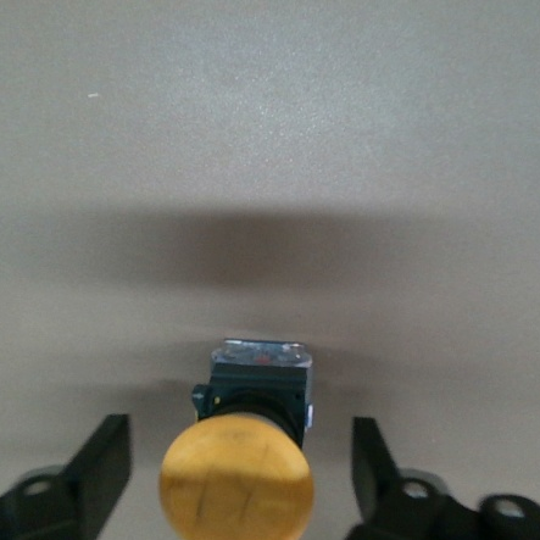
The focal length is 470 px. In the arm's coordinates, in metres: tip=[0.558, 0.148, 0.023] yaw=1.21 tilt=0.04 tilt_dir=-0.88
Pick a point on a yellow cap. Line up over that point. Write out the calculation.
Yellow cap: at (237, 482)
Where the gripper would land: (245, 436)
Gap right in the picture ≈ 0.003 m
Gap up in the picture ≈ 0.016 m (measured in the arm's xy plane; from this camera angle, the point appears below the landing spot)
Picture right, in the arm's axes = (cos(yaw), sin(yaw)) = (cos(1.21), sin(1.21)) = (0.353, 0.936)
Picture up, in the arm's axes = (-sin(yaw), cos(yaw)) = (-0.936, 0.353)
Move = gap right × picture right + gap up × picture up = 0.003 × (0.353, 0.936) + 0.016 × (-0.936, 0.353) = (-0.014, 0.008) m
Target = tip + move = (0.558, 0.148) + (-0.014, 0.008) = (0.544, 0.156) m
Length of the move = √((-0.014)² + 0.008²) = 0.016 m
Lined up before moving (within 0.02 m)? 0.016 < 0.02, so yes
